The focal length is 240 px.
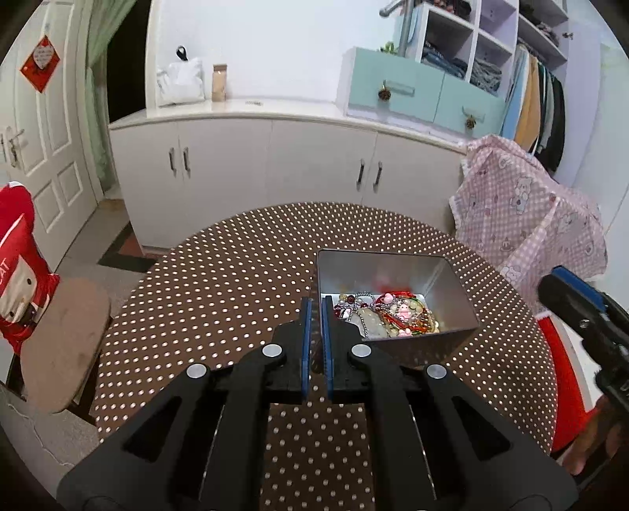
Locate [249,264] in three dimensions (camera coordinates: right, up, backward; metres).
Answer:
(-0.079, -0.025, -0.280)

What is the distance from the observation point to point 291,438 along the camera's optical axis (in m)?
0.141

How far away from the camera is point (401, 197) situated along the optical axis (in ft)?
3.071

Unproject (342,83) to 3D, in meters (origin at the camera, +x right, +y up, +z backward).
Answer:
(0.117, 0.695, -0.896)

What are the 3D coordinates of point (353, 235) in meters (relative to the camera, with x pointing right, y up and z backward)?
(0.055, 0.011, -0.351)

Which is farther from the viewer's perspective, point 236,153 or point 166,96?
point 166,96

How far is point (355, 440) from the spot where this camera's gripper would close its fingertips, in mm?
126

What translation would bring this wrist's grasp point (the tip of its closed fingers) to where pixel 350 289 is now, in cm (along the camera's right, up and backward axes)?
(3.6, -1.4, -12.3)

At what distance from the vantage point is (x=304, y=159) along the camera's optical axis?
0.838 meters

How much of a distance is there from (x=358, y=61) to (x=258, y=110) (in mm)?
407

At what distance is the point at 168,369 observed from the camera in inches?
6.50

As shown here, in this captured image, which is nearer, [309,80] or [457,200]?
[457,200]

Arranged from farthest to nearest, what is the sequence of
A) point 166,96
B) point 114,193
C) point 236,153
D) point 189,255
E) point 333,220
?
point 114,193, point 166,96, point 236,153, point 333,220, point 189,255

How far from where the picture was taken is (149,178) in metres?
0.845

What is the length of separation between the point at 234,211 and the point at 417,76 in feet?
3.002

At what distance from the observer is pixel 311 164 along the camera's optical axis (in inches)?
33.53

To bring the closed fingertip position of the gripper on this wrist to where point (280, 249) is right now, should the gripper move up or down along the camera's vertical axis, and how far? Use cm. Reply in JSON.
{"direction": "up", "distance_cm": 2.6}

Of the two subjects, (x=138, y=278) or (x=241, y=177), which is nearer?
(x=241, y=177)

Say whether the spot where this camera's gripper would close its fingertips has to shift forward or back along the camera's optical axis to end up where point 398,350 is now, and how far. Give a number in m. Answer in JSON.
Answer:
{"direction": "forward", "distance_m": 0.034}

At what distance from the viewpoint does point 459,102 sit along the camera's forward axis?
2.449 feet

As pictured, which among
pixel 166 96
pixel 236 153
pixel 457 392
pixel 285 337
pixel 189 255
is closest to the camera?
pixel 457 392

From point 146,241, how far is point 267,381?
133.6cm

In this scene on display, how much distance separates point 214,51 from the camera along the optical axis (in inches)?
33.95

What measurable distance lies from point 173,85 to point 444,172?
1311 mm

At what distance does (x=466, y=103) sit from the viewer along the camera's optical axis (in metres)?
0.744

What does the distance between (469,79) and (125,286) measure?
1859 millimetres

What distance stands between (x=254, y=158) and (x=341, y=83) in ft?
1.756
